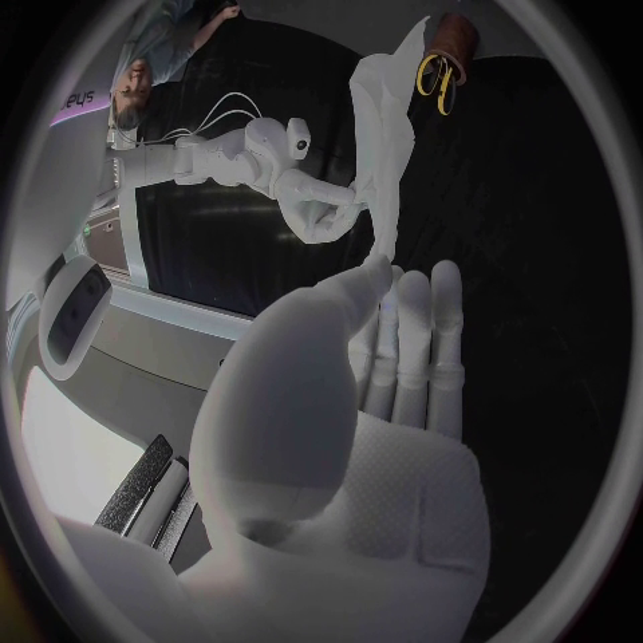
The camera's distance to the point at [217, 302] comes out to 1516mm.
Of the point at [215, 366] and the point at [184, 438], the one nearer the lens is the point at [184, 438].
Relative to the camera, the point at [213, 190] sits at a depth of 944mm.
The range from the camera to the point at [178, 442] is 807mm.
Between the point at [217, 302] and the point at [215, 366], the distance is 522mm.
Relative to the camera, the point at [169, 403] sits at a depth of 916mm.
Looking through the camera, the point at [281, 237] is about 1223mm away.
